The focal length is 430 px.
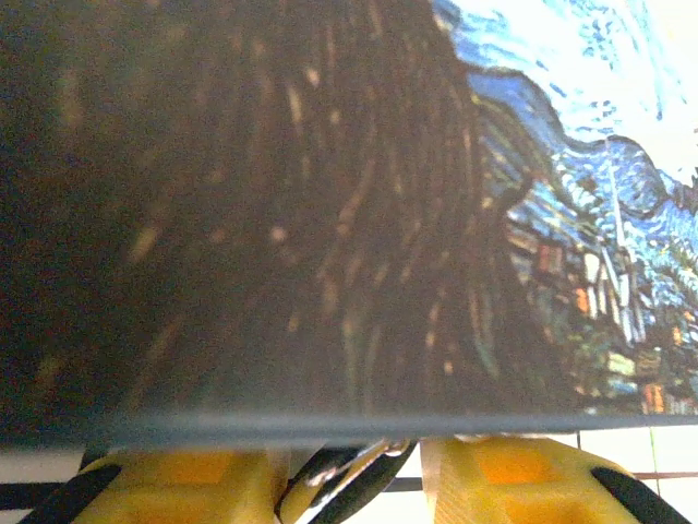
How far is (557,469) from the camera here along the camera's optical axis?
6.5cm

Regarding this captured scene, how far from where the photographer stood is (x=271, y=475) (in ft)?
0.233

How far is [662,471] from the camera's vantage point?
0.841 feet

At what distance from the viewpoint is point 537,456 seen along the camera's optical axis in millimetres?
69

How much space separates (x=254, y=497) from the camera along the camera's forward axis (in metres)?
0.060

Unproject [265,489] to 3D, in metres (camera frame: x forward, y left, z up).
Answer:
(0.067, 0.013, -0.035)

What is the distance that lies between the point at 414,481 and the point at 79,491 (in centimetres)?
9.4

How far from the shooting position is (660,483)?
0.824ft

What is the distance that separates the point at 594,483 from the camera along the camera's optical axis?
6.1 cm

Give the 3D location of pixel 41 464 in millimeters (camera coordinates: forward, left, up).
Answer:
(72, 51, -34)

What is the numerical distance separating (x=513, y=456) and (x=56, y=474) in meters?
0.077

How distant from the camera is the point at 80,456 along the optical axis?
0.075 meters

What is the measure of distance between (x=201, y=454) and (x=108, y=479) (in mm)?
14

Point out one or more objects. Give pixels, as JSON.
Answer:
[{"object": "padlock", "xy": [347, 471]}]
